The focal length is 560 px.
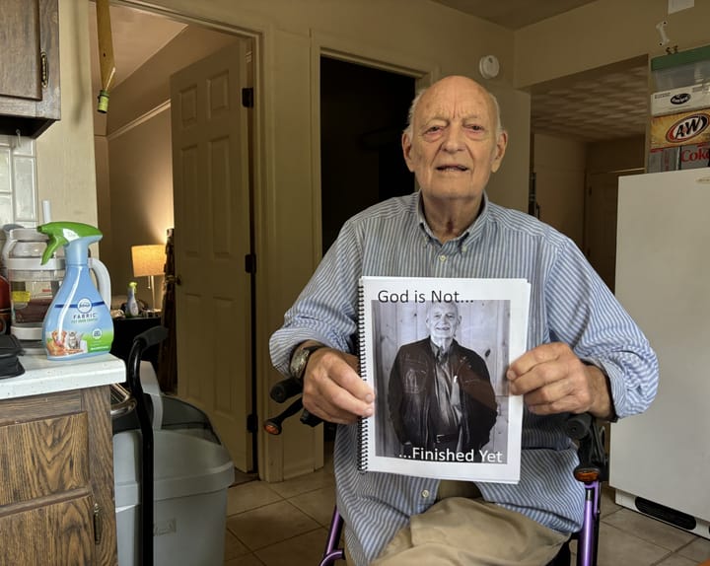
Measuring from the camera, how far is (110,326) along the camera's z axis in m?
1.21

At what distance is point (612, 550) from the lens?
201 cm

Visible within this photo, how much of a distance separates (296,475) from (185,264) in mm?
1285

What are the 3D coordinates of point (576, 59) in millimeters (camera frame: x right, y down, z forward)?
(1234, -1245, 3096)

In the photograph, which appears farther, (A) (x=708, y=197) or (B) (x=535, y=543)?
(A) (x=708, y=197)

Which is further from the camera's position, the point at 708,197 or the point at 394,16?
the point at 394,16

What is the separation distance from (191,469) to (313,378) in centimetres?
68

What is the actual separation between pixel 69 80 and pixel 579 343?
163 centimetres

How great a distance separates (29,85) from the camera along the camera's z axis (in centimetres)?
134

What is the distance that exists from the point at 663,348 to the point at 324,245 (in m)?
2.43

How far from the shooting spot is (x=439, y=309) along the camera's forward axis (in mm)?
838

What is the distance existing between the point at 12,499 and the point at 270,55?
205 cm

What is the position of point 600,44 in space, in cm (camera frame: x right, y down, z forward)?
(131, -128, 297)

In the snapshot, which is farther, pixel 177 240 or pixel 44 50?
pixel 177 240

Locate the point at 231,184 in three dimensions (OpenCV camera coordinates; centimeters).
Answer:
(-59, -47, 267)

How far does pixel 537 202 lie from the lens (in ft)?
22.9

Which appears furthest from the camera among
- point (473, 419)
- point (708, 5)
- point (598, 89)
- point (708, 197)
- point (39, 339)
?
point (598, 89)

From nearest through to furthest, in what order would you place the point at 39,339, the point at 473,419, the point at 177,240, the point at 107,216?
the point at 473,419, the point at 39,339, the point at 177,240, the point at 107,216

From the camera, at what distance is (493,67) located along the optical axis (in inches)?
129

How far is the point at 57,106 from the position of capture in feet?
4.57

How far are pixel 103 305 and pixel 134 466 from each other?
0.38 m

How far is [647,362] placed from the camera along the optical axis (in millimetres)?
931

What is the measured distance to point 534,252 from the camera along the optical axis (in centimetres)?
105
